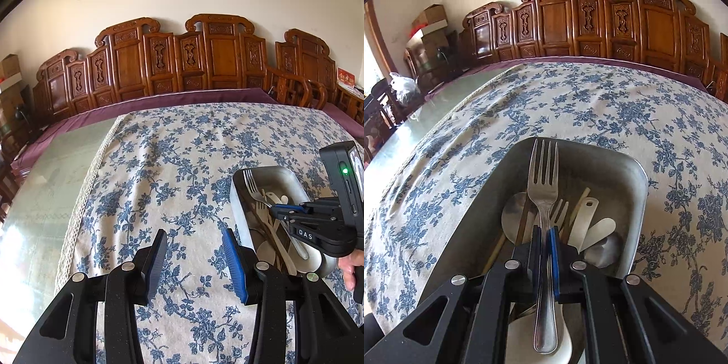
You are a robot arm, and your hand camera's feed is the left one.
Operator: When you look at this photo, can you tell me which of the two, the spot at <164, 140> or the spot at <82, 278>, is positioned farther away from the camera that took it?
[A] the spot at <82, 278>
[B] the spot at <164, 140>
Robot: [B] the spot at <164, 140>
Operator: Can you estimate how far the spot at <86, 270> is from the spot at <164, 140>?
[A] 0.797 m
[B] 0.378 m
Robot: [B] 0.378 m
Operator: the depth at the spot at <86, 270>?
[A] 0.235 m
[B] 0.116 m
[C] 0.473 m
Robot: [A] 0.235 m
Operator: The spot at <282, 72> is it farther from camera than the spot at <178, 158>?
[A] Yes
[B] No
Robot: [A] Yes
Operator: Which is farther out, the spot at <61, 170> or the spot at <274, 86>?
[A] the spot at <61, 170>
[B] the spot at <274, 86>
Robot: [B] the spot at <274, 86>
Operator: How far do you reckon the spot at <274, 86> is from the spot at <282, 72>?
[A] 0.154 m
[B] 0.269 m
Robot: [A] 0.154 m
